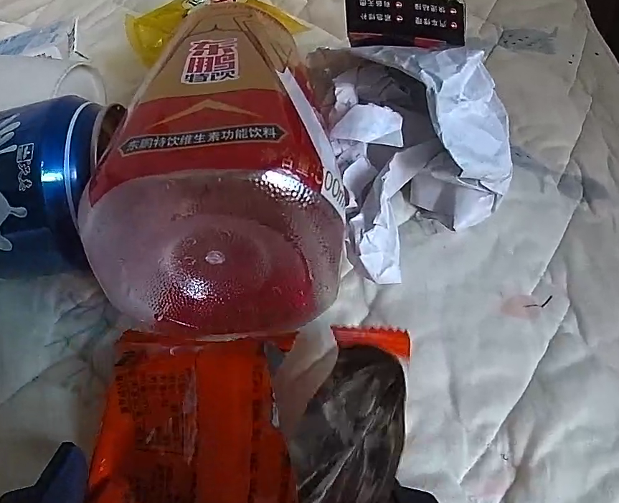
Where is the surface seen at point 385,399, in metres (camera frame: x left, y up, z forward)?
(-0.019, -0.034, 0.101)

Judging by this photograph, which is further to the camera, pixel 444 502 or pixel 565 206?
pixel 565 206

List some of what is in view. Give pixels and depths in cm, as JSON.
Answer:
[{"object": "black card", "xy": [406, 16], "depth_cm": 14.2}, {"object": "red-labelled drink bottle", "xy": [223, 192], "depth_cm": 9.2}, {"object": "yellow wrapper", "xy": [158, 27], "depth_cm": 21.0}]

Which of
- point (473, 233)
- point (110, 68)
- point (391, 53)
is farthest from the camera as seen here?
point (110, 68)

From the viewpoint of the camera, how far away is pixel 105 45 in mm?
285

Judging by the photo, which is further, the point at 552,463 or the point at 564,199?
the point at 564,199

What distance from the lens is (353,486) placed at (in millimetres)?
84

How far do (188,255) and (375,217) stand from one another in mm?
63

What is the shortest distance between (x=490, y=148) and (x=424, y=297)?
0.195ft

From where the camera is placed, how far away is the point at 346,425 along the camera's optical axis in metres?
0.09

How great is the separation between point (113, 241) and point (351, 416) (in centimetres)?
6.9

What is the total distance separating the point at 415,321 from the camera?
14.7 cm

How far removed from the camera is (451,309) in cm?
15.2

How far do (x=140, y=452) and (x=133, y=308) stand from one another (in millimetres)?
40

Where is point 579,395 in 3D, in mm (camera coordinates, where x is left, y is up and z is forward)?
(-101, -45, 133)

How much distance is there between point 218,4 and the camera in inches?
6.96

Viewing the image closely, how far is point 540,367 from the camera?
14.0 cm

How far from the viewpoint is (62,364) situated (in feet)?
0.42
